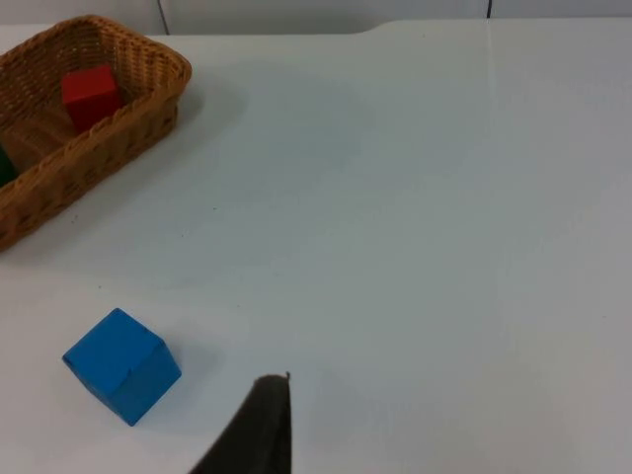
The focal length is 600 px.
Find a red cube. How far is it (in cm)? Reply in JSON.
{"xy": [92, 96], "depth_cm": 56.8}
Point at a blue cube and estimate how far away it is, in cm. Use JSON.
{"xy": [121, 364], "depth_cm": 39.2}
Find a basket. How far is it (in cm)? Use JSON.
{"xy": [110, 133], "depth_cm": 53.1}
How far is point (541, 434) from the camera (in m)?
0.39
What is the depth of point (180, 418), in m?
0.42
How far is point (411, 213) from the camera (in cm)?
52.4
